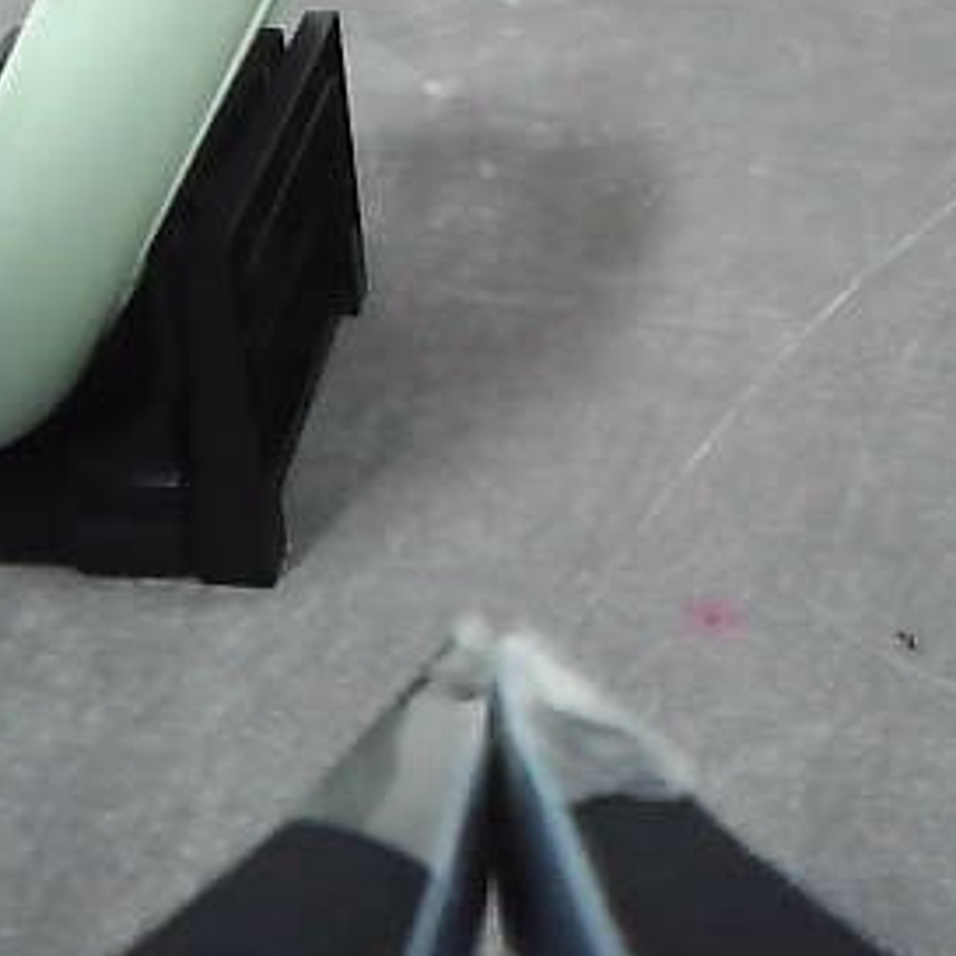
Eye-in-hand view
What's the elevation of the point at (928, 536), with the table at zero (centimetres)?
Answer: 0.0 centimetres
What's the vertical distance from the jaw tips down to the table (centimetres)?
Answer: 11.7 centimetres
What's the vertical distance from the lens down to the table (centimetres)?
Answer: 21.4 centimetres
